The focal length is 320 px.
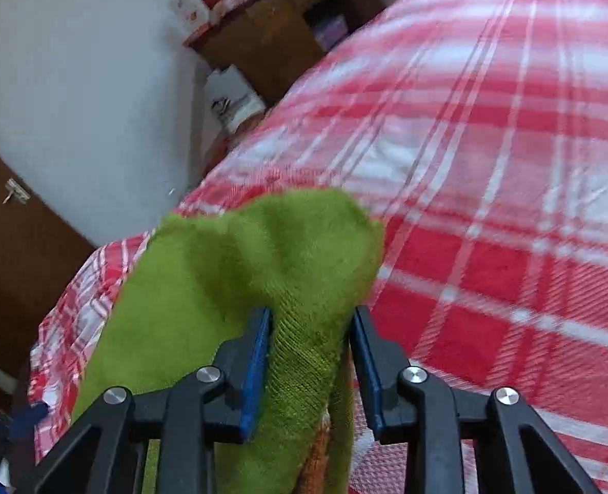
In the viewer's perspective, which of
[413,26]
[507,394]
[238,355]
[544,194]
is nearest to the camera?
[507,394]

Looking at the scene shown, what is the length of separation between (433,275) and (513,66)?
21.3 cm

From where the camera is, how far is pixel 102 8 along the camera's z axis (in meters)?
1.087

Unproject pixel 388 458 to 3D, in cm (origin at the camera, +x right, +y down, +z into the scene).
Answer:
(3.5, 9.0, 10.8)

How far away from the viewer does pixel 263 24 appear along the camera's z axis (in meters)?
1.197

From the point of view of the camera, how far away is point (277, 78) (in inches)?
55.24

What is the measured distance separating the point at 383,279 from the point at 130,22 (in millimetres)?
1943

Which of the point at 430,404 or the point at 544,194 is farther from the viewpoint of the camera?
the point at 544,194

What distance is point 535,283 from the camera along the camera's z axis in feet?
0.380

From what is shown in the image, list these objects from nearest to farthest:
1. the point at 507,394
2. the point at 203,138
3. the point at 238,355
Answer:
1. the point at 507,394
2. the point at 238,355
3. the point at 203,138

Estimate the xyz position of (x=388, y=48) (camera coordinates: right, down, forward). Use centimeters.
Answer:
(10.7, -25.0, 33.3)

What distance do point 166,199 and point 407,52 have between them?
1.666 m

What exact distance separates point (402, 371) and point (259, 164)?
25.6cm

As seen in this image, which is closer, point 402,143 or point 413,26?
point 402,143

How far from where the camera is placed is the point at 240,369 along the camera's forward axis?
0.271ft

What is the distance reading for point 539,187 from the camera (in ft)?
0.454

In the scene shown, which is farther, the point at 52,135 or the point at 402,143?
the point at 52,135

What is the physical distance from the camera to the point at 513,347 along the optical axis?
10.8cm

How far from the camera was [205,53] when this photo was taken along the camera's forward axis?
149.3cm

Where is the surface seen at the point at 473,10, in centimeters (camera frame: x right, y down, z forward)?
(24.0, -33.0, 30.1)

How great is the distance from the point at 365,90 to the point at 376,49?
0.417 feet

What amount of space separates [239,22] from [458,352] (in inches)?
61.06

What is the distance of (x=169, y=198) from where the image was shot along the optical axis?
1.700m
